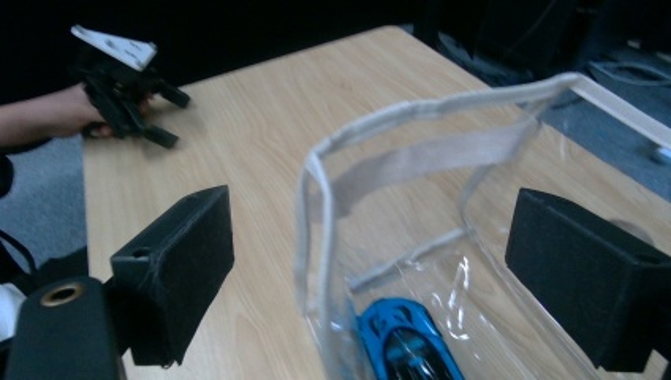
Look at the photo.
Question: Say the depth of the surface at x=640, y=330. Answer in a sentence.
Answer: In this image, the depth of the surface at x=640, y=330 is roughly 63 mm.

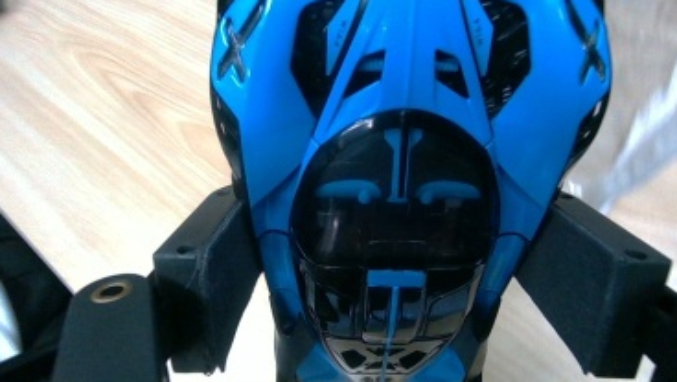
Question: Say the depth of the surface at x=131, y=179. Answer in a sentence.
Answer: In this image, the depth of the surface at x=131, y=179 is roughly 284 mm.

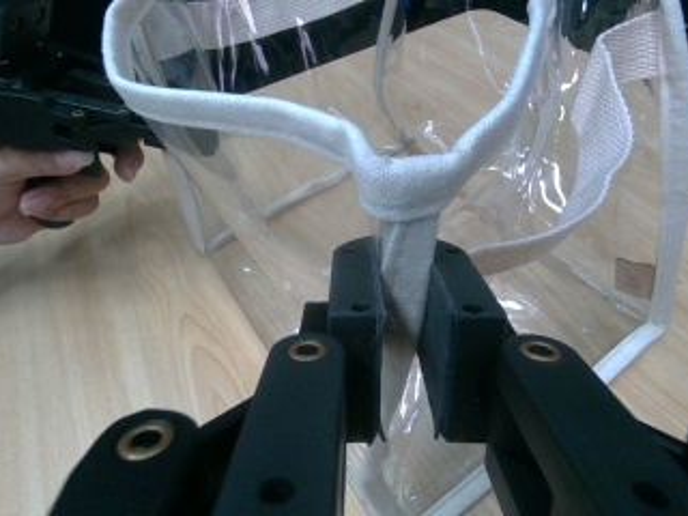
Question: Say the depth of the surface at x=185, y=463. Answer in a sentence.
Answer: In this image, the depth of the surface at x=185, y=463 is roughly 54 mm.

